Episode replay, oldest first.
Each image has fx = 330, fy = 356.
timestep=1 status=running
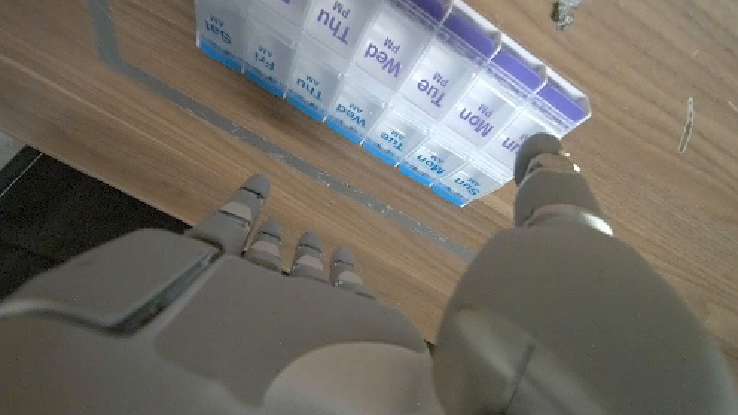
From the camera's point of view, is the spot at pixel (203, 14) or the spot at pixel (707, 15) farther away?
The spot at pixel (203, 14).

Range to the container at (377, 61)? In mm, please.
Roughly 183 mm.

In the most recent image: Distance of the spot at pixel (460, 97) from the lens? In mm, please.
Roughly 187 mm.

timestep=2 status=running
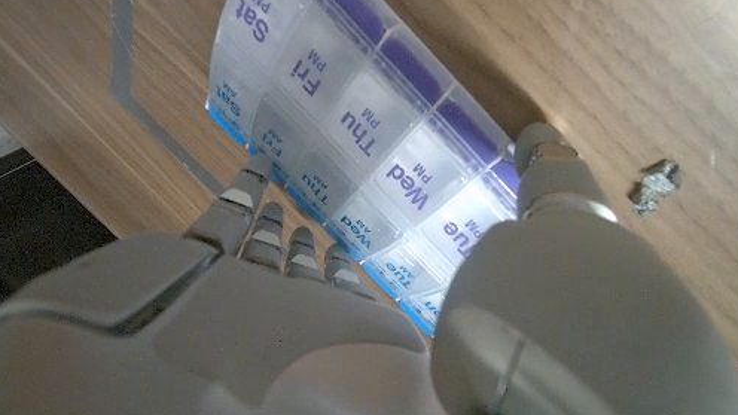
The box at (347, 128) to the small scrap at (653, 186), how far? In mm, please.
Roughly 120 mm.

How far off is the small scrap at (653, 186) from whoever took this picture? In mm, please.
Roughly 127 mm.

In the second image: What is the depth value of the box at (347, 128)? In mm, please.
Roughly 146 mm.

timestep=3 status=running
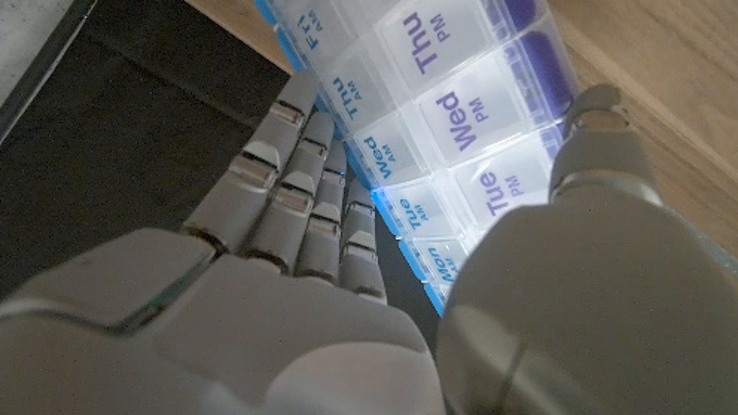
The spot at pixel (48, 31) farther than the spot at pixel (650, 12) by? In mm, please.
Roughly 263 mm.

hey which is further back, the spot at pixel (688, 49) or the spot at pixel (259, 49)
The spot at pixel (259, 49).

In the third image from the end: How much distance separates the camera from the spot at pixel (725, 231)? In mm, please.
Roughly 240 mm.

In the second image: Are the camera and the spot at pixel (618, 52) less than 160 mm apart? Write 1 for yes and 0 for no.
1

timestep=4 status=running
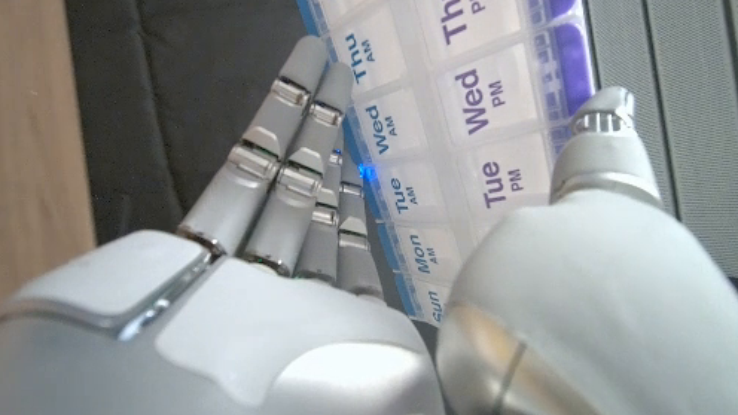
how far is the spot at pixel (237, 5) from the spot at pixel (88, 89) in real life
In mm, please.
Roughly 215 mm.

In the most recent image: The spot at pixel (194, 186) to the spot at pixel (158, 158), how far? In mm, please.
Roughly 54 mm.

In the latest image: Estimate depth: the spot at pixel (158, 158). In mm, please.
Roughly 423 mm.

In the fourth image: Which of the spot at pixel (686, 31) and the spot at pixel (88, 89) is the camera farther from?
The spot at pixel (686, 31).

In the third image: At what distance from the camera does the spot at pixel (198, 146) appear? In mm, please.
Roughly 479 mm.

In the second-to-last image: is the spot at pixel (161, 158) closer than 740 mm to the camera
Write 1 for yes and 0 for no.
1

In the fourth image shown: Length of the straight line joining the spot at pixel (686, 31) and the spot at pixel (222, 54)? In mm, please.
Roughly 1351 mm.

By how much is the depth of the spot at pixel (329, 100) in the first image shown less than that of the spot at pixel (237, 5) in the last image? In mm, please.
239 mm.

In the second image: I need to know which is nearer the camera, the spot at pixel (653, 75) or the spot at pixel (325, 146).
The spot at pixel (653, 75).

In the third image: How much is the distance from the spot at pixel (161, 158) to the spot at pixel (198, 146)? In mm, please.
Roughly 52 mm.

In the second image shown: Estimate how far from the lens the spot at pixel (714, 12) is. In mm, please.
Roughly 97 mm.

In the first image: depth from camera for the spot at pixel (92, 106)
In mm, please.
Roughly 325 mm.

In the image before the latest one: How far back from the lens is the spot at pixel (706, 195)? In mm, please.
Roughly 296 mm.

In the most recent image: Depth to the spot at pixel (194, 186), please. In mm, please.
Roughly 437 mm.

